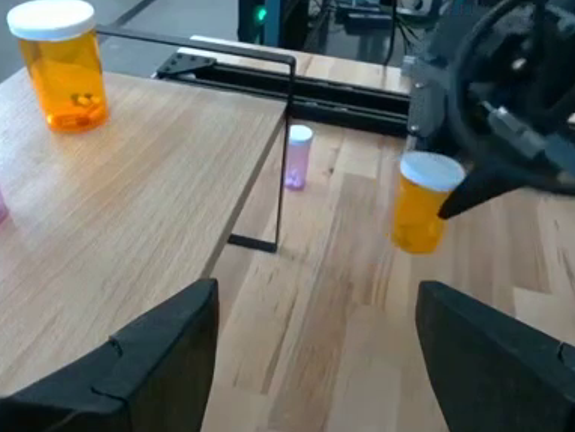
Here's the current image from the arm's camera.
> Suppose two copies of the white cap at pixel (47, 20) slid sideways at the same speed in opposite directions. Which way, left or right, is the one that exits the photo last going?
Right.
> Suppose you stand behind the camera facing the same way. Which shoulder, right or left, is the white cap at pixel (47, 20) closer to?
Left.
